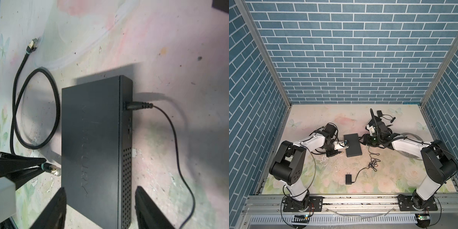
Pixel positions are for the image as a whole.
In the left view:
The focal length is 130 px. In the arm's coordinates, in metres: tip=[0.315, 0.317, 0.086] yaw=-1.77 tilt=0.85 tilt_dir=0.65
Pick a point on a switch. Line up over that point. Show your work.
Switch: at (91, 139)
Where the gripper would land: (137, 169)
Gap right in the picture ≈ -0.045 m
Gap up in the picture ≈ 0.032 m
Picture right, in the arm's axes = (cos(yaw), sin(yaw)) = (cos(-1.77), sin(-1.77)) = (-0.198, -0.980)
Picture up, in the arm's axes = (-sin(yaw), cos(yaw)) = (0.980, -0.198)
Move = gap right × picture right + gap up × picture up = -0.045 × (-0.198, -0.980) + 0.032 × (0.980, -0.198) = (0.040, 0.038) m
New position = tip + move = (0.315, 0.317) + (0.040, 0.038) = (0.355, 0.355) m
Length of the move = √(0.040² + 0.038²) = 0.055 m
Lined up before the move (within 0.02 m)? 0.055 ≥ 0.02, so no
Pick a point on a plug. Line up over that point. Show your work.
Plug: at (54, 170)
Where the gripper would land: (137, 169)
Gap right in the picture ≈ -0.139 m
Gap up in the picture ≈ -0.024 m
Picture right, in the arm's axes = (cos(yaw), sin(yaw)) = (cos(-1.77), sin(-1.77)) = (-0.198, -0.980)
Picture up, in the arm's axes = (-sin(yaw), cos(yaw)) = (0.980, -0.198)
Move = gap right × picture right + gap up × picture up = -0.139 × (-0.198, -0.980) + (-0.024) × (0.980, -0.198) = (0.004, 0.141) m
New position = tip + move = (0.315, 0.317) + (0.004, 0.141) = (0.319, 0.458) m
Length of the move = √(0.004² + 0.141²) = 0.141 m
Lined up before the move (within 0.02 m)? 0.141 ≥ 0.02, so no
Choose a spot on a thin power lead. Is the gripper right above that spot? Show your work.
Thin power lead: at (136, 105)
Where the gripper would land: (137, 169)
Gap right in the picture ≈ 0.009 m
Gap up in the picture ≈ 0.066 m
Picture right, in the arm's axes = (cos(yaw), sin(yaw)) = (cos(-1.77), sin(-1.77)) = (-0.198, -0.980)
Picture up, in the arm's axes = (-sin(yaw), cos(yaw)) = (0.980, -0.198)
Move = gap right × picture right + gap up × picture up = 0.009 × (-0.198, -0.980) + 0.066 × (0.980, -0.198) = (0.063, -0.022) m
New position = tip + move = (0.315, 0.317) + (0.063, -0.022) = (0.378, 0.295) m
Length of the move = √(0.063² + (-0.022)²) = 0.067 m
Lined up (within 0.02 m)? 0.067 ≥ 0.02, so no
